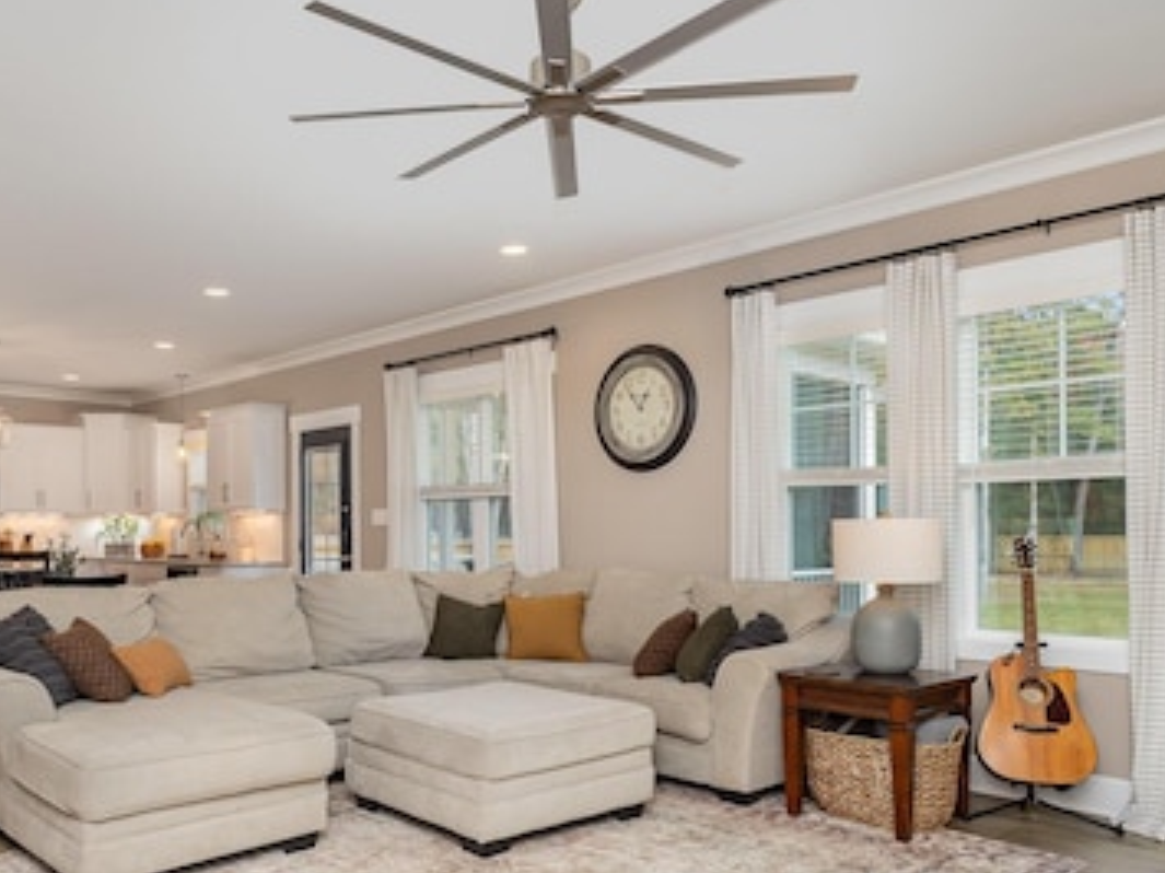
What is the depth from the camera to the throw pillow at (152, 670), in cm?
439.1
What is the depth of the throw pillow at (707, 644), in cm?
464.8
